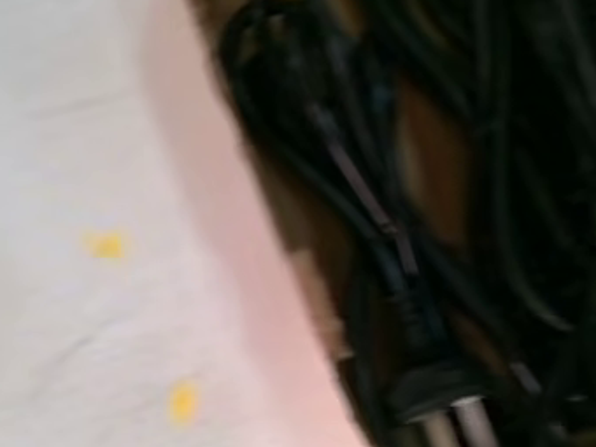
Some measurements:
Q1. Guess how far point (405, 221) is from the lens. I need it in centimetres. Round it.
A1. About 22 cm.

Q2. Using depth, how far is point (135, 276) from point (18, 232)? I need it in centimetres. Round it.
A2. About 4 cm.

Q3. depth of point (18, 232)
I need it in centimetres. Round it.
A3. About 24 cm.

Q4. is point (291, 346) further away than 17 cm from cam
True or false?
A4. True.

